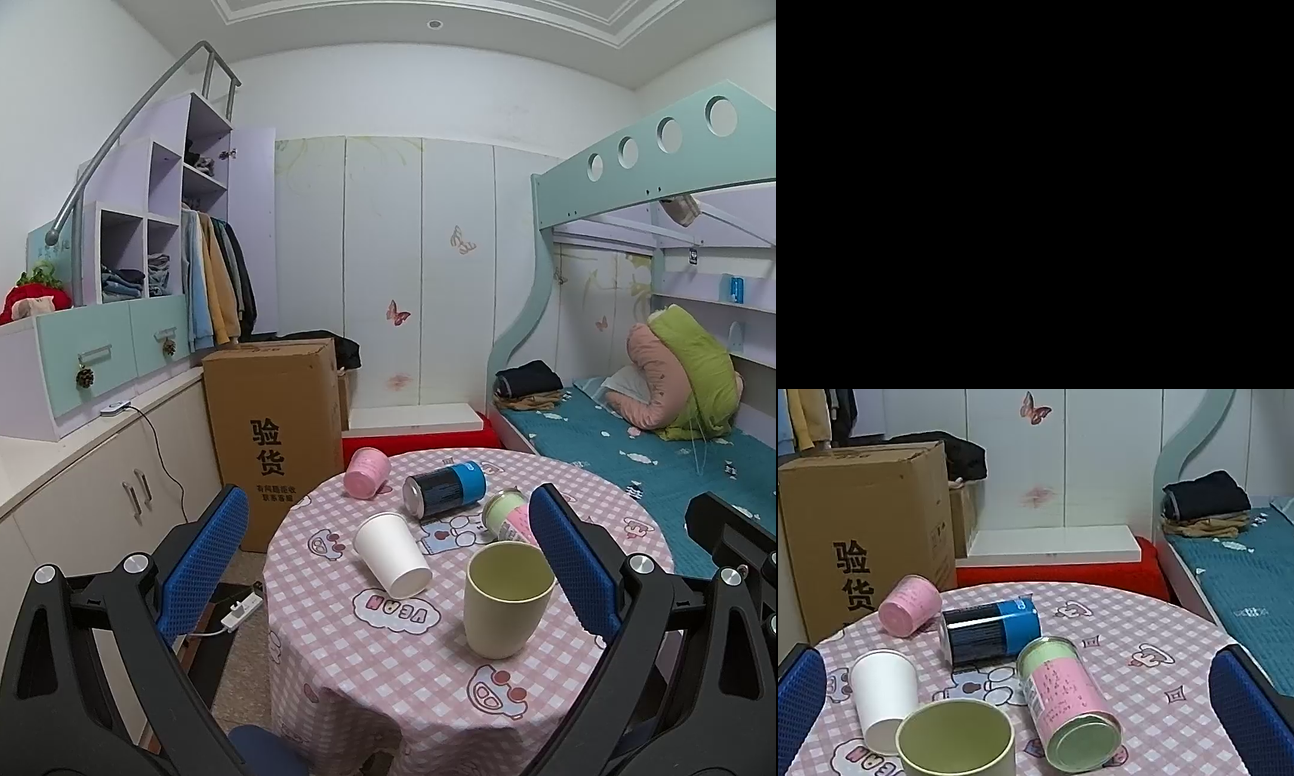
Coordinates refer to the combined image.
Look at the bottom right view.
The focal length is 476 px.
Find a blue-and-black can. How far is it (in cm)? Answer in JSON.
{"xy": [989, 631], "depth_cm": 52.6}
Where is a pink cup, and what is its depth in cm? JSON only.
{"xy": [910, 604], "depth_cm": 60.3}
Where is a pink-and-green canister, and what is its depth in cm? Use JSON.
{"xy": [1070, 712], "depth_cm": 36.5}
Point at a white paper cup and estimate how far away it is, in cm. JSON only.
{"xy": [883, 700], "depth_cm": 39.7}
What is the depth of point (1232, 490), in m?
1.65
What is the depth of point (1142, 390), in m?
1.82
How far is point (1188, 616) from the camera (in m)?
0.62
